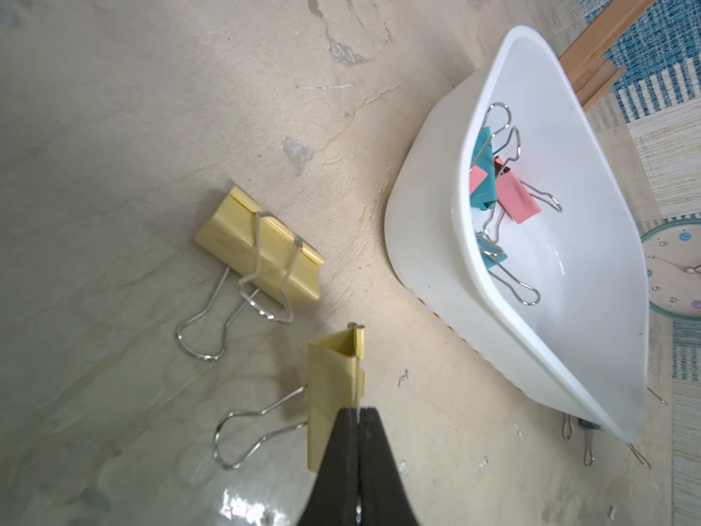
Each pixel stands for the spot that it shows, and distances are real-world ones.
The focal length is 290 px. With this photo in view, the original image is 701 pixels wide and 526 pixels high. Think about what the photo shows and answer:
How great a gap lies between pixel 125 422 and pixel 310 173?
0.13 meters

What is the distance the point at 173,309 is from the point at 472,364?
0.627 feet

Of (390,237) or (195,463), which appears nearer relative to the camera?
(195,463)

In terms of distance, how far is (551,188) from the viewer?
0.25m

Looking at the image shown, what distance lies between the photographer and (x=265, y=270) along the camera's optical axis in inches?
4.83

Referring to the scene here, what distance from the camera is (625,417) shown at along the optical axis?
0.607ft

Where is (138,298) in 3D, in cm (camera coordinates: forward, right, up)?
(11.5, -8.1, -1.2)

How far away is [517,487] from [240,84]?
30.9 cm

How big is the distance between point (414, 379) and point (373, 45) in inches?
8.19

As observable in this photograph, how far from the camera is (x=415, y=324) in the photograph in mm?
187

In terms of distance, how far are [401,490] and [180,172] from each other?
132 millimetres

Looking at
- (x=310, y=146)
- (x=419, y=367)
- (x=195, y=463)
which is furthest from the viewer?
(x=419, y=367)

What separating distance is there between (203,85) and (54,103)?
53mm

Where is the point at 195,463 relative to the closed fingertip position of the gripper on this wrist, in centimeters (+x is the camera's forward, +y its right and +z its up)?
(2.7, -6.6, -2.8)

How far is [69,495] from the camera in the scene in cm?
10.3

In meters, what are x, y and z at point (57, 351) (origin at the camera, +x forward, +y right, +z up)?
(0.102, -0.098, -0.028)

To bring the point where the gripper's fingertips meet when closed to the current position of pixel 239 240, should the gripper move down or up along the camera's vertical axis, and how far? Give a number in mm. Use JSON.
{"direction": "up", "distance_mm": 56}

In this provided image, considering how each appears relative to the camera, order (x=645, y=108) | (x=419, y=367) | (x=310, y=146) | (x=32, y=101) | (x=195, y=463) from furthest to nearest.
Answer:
1. (x=645, y=108)
2. (x=419, y=367)
3. (x=310, y=146)
4. (x=195, y=463)
5. (x=32, y=101)

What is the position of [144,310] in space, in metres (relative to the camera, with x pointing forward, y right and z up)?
(0.116, -0.079, -0.017)

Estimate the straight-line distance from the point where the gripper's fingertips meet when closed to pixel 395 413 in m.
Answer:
0.08

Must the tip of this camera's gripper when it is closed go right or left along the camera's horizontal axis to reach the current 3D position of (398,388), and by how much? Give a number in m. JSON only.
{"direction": "right", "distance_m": 0.025}

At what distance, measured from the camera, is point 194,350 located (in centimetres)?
12.5

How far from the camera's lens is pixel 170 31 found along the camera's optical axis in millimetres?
129

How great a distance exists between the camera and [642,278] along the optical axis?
239mm

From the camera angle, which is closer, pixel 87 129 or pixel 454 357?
pixel 87 129

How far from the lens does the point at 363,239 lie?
0.17m

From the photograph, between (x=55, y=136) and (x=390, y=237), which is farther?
(x=390, y=237)
